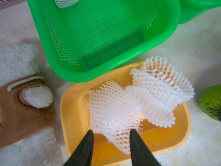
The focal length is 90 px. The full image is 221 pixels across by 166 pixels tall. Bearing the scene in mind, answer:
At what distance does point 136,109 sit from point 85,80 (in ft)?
0.38

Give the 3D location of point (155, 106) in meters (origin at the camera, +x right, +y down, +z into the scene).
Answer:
(0.083, 0.041, 0.171)

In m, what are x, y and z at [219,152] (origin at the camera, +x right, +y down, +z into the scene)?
(0.252, 0.150, 0.214)

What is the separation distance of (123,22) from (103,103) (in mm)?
226

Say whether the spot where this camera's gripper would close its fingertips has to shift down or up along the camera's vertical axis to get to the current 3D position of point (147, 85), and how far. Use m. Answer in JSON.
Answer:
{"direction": "up", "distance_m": 0.045}

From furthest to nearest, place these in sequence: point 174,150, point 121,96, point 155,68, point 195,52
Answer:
1. point 195,52
2. point 174,150
3. point 121,96
4. point 155,68

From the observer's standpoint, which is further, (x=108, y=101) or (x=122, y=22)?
(x=122, y=22)

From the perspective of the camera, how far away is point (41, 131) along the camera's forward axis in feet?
0.63

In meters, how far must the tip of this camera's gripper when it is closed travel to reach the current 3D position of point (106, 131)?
0.11

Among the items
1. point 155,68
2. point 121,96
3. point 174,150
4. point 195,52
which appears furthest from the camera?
point 195,52

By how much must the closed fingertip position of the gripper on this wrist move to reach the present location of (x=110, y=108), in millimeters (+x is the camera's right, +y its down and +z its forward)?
(-1, 1, 104)

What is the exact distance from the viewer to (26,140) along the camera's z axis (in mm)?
182

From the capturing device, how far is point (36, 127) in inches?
7.44

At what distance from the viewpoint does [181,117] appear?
0.599ft

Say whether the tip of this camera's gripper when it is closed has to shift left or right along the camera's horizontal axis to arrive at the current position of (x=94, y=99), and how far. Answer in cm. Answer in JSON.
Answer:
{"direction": "left", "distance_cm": 4.0}

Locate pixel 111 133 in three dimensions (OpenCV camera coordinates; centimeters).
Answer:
(0.2, 9.7, 19.3)

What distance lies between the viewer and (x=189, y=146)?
22.1 cm

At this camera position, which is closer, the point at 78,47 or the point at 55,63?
the point at 55,63

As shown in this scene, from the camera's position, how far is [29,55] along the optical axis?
223 mm

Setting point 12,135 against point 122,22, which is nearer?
point 12,135

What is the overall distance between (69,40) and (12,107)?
7.67 inches

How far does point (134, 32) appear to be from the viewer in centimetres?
26.6

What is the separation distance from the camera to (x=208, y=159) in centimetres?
21.4

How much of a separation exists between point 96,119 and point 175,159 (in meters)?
0.21

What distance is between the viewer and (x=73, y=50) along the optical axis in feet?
0.87

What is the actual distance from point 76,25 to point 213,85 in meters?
0.39

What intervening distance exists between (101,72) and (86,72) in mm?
27
